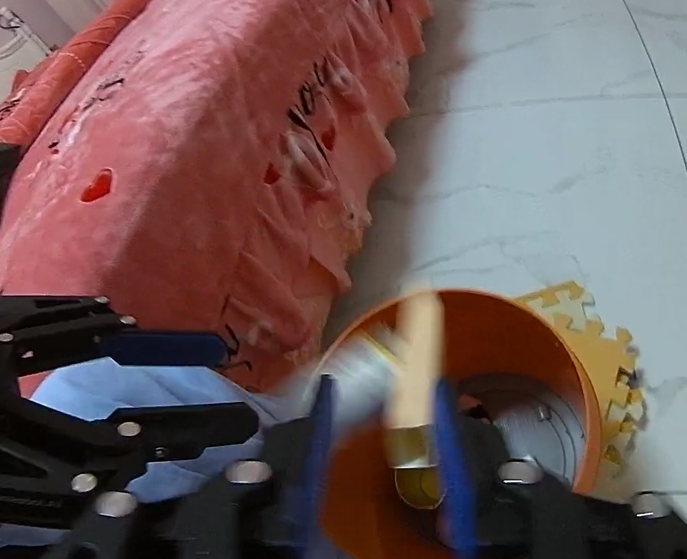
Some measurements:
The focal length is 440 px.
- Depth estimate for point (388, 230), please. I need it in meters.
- The camera is 0.876 m from point (388, 230).
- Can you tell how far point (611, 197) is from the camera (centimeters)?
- Maybe 67.3 cm.
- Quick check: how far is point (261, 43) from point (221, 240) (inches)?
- approx 11.3 in
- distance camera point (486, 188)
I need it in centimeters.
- Looks like 81.5 cm.
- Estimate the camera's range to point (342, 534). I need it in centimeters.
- About 29.3 cm.
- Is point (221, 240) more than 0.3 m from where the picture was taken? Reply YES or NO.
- YES.
